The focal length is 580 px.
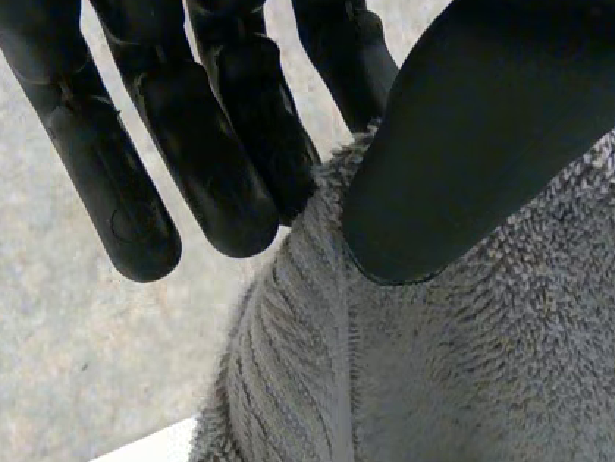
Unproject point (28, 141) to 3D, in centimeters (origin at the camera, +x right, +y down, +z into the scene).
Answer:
(-28.5, -9.1, 59.3)

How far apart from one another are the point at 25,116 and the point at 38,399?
29.5cm

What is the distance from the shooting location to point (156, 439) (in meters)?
0.625

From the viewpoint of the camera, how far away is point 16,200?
589 millimetres

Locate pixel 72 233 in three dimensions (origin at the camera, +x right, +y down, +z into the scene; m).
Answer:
(-0.249, 0.003, 0.610)

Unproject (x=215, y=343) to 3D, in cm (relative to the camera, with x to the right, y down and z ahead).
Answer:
(-10.9, 13.4, 67.4)

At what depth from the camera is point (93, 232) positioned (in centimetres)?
61.9

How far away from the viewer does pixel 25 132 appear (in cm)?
59.2

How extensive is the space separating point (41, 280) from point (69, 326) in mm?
56

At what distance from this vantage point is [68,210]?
0.609 m

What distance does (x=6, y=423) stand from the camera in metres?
0.585

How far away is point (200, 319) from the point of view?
0.667 meters

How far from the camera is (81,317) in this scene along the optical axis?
61.5 centimetres

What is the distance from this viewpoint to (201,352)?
66.7cm
